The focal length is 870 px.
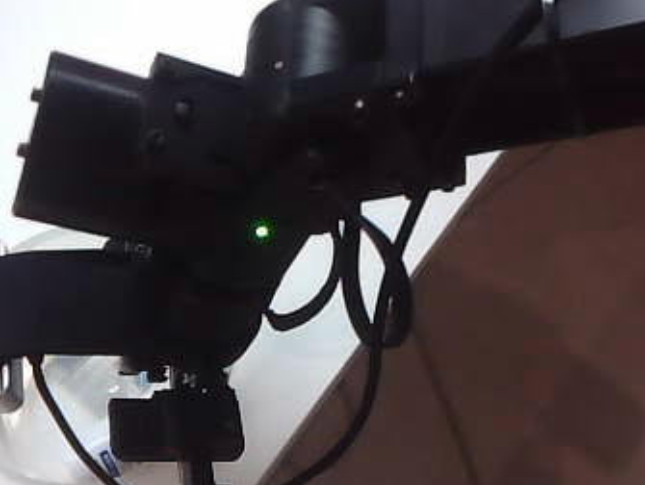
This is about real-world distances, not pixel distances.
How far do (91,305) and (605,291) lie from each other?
1174 millimetres

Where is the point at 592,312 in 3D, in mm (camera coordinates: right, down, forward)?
(427, 111, 1385)

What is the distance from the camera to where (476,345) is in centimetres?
134.9

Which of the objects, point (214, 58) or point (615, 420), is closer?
point (214, 58)

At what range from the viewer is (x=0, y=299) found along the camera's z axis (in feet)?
1.194

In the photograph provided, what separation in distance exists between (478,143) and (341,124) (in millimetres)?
44

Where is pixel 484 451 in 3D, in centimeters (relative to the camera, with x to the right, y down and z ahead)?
(23.6, 30.5, 127.9)

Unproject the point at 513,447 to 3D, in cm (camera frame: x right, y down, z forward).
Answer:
(27.9, 30.0, 128.4)

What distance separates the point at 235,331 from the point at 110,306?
0.054 meters

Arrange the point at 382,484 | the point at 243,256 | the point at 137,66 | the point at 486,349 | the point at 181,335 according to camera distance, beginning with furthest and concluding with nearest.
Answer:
the point at 486,349 > the point at 382,484 > the point at 137,66 > the point at 181,335 > the point at 243,256

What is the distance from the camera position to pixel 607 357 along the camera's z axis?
4.446ft

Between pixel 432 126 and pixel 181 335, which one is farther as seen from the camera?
pixel 181 335

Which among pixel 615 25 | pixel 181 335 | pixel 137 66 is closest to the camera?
pixel 615 25

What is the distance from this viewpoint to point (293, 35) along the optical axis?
27.2 centimetres

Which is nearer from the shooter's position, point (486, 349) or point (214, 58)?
point (214, 58)

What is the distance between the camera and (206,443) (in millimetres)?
384

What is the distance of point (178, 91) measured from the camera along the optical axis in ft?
0.978

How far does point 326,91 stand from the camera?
10.23 inches

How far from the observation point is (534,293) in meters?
1.395

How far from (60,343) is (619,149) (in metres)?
1.334

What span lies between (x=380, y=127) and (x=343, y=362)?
316 millimetres

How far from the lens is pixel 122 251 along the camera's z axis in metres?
0.386

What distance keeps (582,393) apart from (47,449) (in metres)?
0.982
